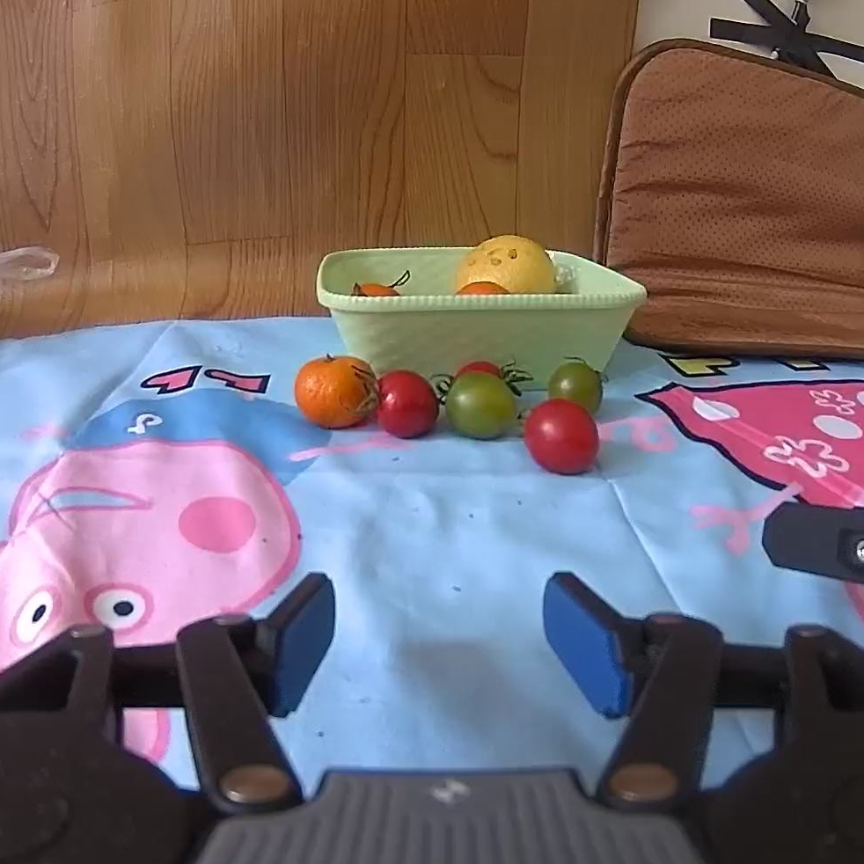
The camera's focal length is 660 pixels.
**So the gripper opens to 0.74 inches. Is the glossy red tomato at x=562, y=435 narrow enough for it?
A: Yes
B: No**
B

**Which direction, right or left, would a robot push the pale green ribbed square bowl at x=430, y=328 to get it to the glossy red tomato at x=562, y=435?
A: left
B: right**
B

